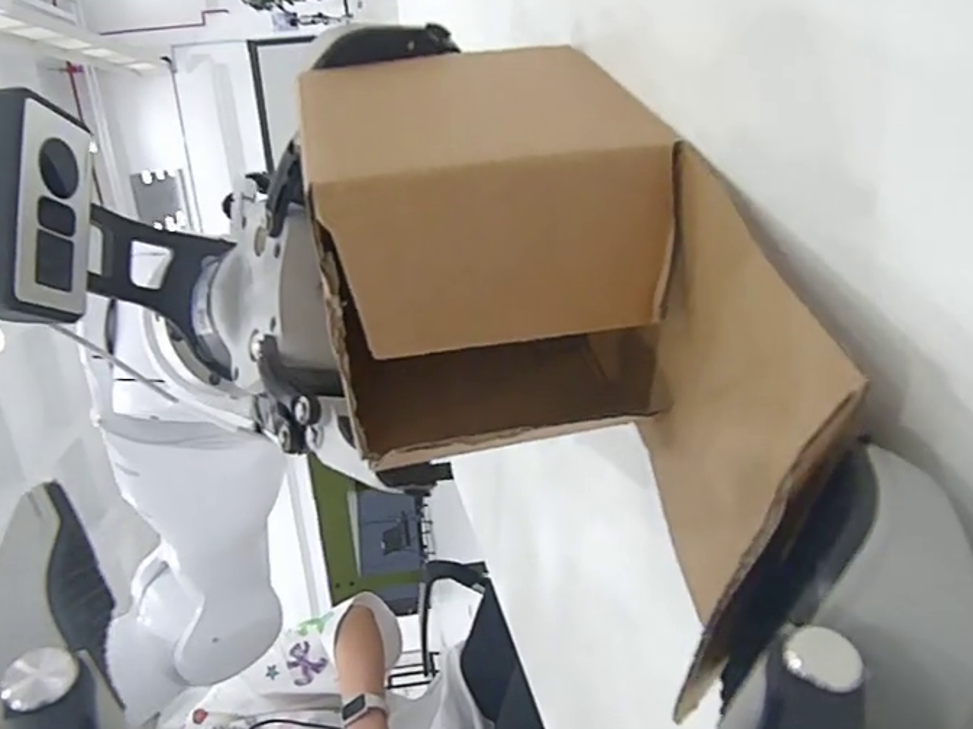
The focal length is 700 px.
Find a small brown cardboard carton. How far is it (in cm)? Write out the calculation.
Pixel: (532, 262)
Edge pixels: (444, 457), (693, 151)
Size in the image = √((693 - 444)² + (457 - 151)²) = 395 px
Physical size ≈ 8.2 cm
Distance = focal length × physical size / size in the image = 700 × 8.2 / 395 = 14.5 cm
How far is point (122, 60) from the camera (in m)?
5.909
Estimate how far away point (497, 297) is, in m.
0.142
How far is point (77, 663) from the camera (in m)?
0.080
